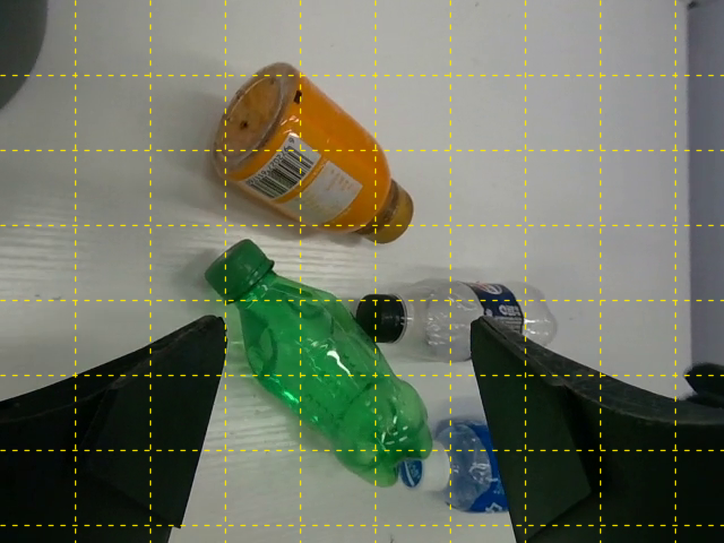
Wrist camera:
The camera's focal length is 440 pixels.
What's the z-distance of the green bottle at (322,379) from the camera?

around 229 mm

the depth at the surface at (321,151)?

around 207 mm

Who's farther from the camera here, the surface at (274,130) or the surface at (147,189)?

the surface at (147,189)

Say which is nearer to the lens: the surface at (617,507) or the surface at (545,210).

the surface at (617,507)

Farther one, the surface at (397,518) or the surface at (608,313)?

the surface at (608,313)

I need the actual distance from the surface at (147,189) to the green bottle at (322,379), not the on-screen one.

around 133 mm

